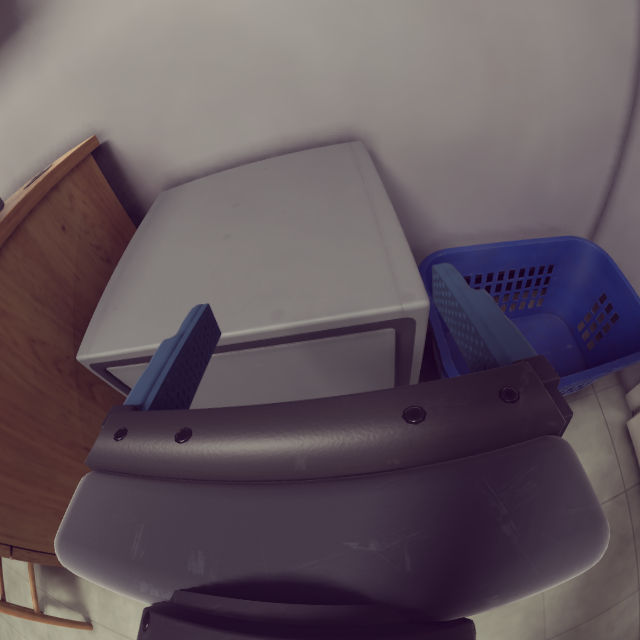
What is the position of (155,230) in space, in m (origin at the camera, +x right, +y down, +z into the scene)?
(-0.269, -0.146, 0.452)

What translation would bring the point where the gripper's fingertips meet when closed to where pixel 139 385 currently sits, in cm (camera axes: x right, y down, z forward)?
(-6.8, 3.4, -4.9)

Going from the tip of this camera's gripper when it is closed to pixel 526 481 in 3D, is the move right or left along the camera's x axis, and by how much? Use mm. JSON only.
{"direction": "right", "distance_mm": 34}

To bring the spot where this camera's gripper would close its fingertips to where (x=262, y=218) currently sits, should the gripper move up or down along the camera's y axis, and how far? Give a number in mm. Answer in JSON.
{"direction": "up", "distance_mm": 124}

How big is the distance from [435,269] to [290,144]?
510 mm

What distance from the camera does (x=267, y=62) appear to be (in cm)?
39.8

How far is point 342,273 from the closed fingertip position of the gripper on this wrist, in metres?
0.157

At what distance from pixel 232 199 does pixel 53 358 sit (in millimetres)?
368

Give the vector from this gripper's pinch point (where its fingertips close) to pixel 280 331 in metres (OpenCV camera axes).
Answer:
(-0.036, 0.020, 0.131)

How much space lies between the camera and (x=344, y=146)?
498 mm

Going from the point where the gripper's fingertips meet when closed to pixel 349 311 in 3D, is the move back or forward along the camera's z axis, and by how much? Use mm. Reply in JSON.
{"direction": "forward", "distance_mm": 121}

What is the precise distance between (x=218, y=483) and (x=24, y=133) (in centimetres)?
83.5

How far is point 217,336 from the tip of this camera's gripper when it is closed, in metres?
0.057

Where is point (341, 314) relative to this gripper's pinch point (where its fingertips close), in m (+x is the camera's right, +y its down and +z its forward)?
(0.019, 0.005, 0.122)

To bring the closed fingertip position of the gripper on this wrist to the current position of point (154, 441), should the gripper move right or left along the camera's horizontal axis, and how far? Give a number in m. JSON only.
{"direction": "left", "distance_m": 0.039}

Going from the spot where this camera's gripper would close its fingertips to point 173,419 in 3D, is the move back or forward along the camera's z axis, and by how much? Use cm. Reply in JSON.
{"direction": "back", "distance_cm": 8.4}

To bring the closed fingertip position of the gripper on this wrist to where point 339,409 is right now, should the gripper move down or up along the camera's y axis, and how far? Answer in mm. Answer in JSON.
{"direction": "down", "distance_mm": 28}

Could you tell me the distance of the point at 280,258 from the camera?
13.22 inches

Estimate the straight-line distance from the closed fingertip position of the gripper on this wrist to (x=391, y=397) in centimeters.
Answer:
9.4

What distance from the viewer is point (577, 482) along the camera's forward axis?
35 millimetres
